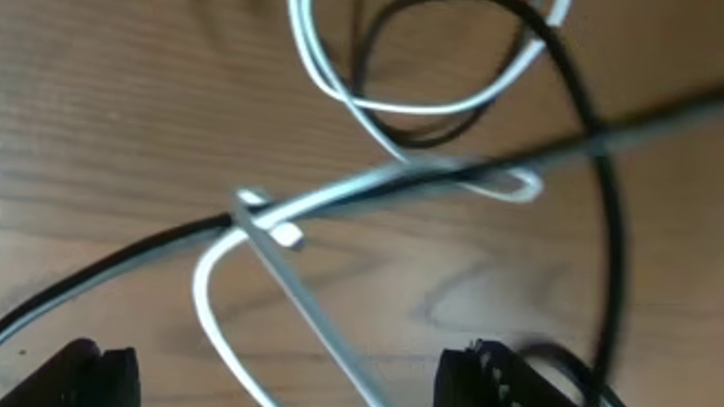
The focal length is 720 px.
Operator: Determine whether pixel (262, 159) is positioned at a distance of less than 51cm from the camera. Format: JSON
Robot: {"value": true}
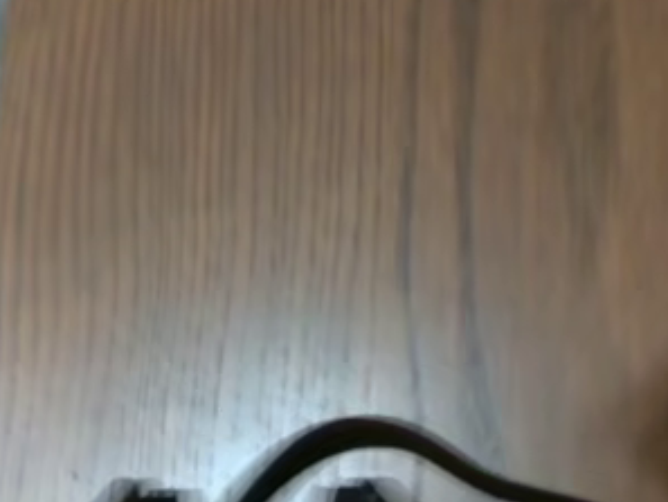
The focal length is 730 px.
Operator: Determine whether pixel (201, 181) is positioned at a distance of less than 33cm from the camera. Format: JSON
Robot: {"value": true}
